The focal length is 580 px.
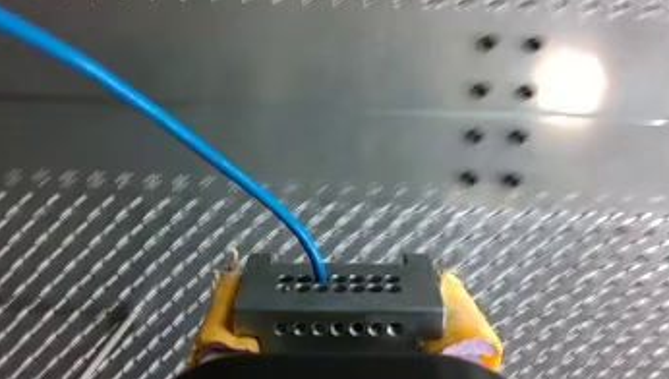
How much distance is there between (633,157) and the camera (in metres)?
0.41

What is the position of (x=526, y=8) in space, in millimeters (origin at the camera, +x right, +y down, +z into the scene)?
(125, -118, 388)

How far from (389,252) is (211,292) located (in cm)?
13.8

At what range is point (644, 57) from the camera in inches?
15.52

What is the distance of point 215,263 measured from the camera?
43.2 cm

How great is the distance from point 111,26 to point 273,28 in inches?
4.27

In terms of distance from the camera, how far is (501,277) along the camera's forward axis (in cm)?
43.3

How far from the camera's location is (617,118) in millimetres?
404

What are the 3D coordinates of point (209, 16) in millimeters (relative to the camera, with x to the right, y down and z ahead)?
(-83, -114, 391)

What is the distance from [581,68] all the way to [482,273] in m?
0.16

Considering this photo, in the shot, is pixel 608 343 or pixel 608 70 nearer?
pixel 608 70

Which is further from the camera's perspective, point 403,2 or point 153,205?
point 153,205

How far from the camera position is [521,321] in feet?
1.45

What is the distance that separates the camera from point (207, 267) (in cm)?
43.3

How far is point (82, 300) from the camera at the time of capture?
439 millimetres

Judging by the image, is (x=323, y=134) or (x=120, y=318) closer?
(x=323, y=134)

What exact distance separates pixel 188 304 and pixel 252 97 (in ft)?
0.54
